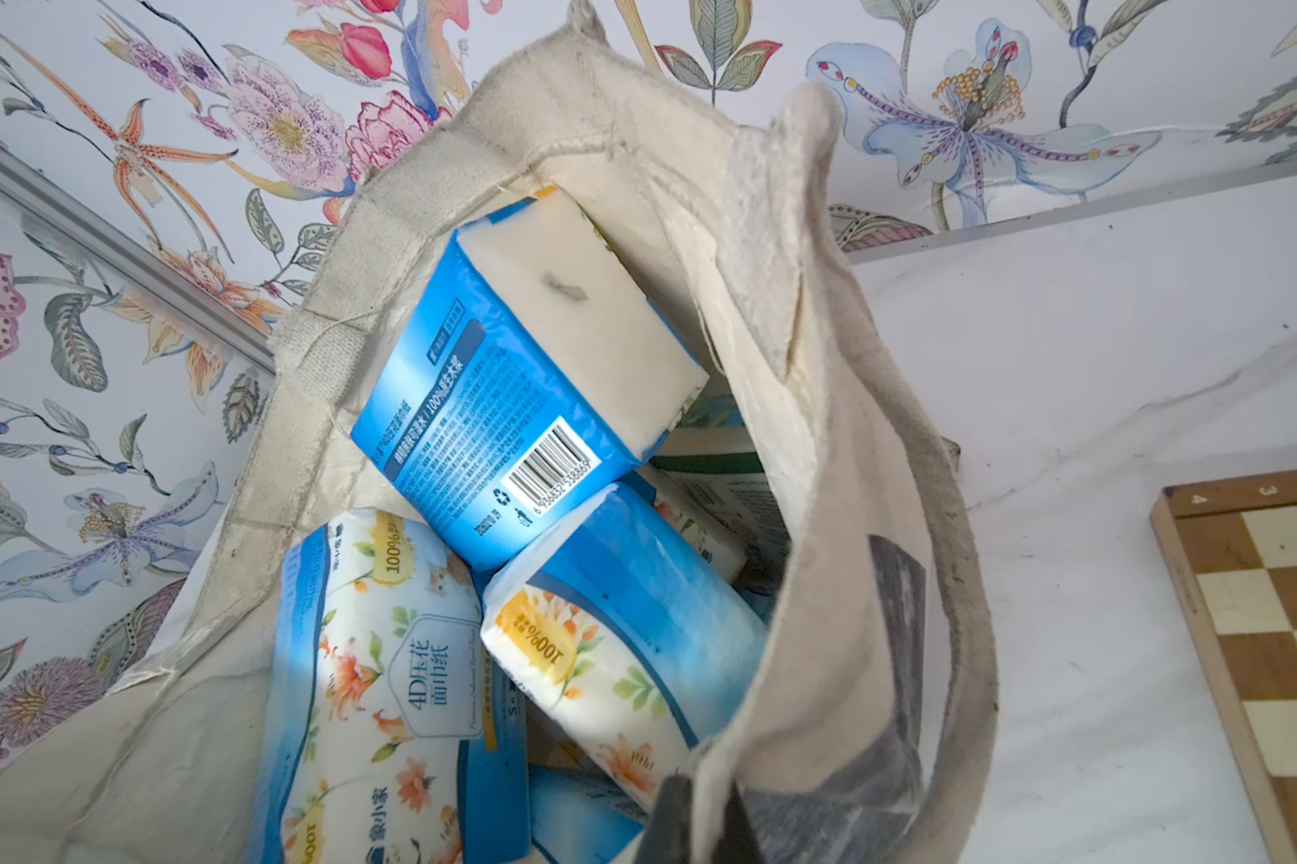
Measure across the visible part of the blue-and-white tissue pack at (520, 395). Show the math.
Actual size ≈ 8.4 cm
Edges: (432, 279), (594, 491)
Size in pixels = √((594 - 432)² + (491 - 279)²) = 267 px
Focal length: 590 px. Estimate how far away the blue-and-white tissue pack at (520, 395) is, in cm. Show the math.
Distance = focal length · actual size / size in pixels = 590 · 8.4 / 267 = 18.6 cm
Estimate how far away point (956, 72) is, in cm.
39.7
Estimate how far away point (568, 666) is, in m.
0.178
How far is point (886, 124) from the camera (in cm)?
43.4
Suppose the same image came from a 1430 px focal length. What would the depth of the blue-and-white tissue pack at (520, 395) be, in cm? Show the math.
Distance = focal length · actual size / size in pixels = 1430 · 8.4 / 267 = 45.0 cm
